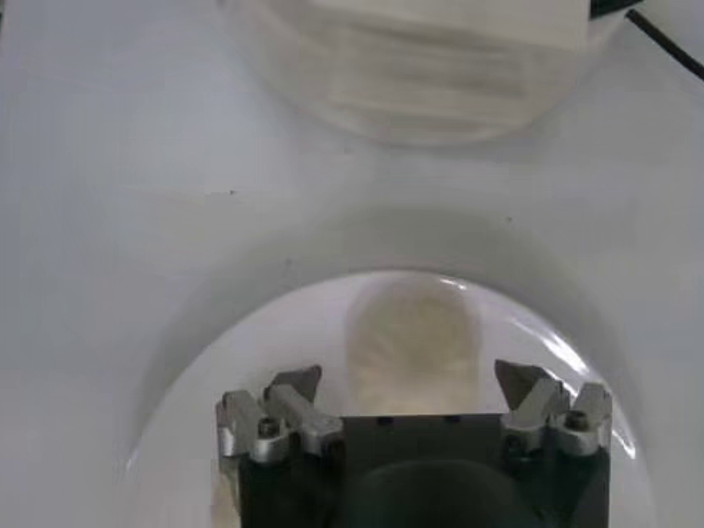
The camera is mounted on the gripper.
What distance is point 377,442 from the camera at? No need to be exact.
About 6 inches
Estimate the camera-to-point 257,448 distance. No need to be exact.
About 6 inches
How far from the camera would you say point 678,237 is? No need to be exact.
About 13 inches
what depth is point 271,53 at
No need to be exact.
About 13 inches
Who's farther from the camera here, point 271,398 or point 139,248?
Point 139,248
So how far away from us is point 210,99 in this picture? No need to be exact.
About 13 inches
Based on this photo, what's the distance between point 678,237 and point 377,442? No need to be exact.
About 12 inches
